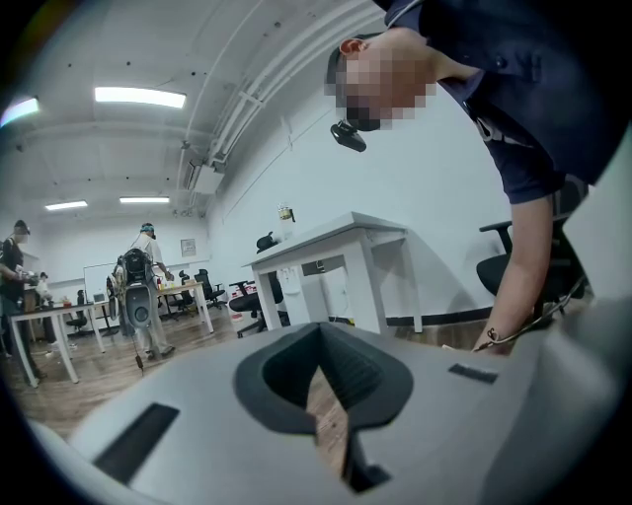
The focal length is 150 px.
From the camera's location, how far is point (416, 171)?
868 millimetres

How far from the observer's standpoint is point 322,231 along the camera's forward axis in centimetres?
31.1

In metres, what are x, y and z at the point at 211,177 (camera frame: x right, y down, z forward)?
(-2.181, -1.551, 2.502)

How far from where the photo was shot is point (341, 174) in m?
1.238

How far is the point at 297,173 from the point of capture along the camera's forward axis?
5.120 ft

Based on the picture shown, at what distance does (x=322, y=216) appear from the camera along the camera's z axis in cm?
142.3

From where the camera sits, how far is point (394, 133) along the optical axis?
2.951 feet

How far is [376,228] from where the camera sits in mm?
402

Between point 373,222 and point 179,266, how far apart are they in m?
5.299

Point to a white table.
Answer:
(326, 238)

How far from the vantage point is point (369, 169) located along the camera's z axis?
1075 millimetres

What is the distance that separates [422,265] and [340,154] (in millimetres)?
1167

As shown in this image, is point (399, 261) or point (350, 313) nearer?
point (399, 261)

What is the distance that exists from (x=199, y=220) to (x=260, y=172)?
3.715 m

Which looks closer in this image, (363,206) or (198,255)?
(363,206)

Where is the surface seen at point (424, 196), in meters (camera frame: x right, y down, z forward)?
(0.737, -0.383, 0.866)

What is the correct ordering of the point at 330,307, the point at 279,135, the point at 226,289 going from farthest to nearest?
the point at 226,289, the point at 279,135, the point at 330,307

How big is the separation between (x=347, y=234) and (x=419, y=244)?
881 millimetres
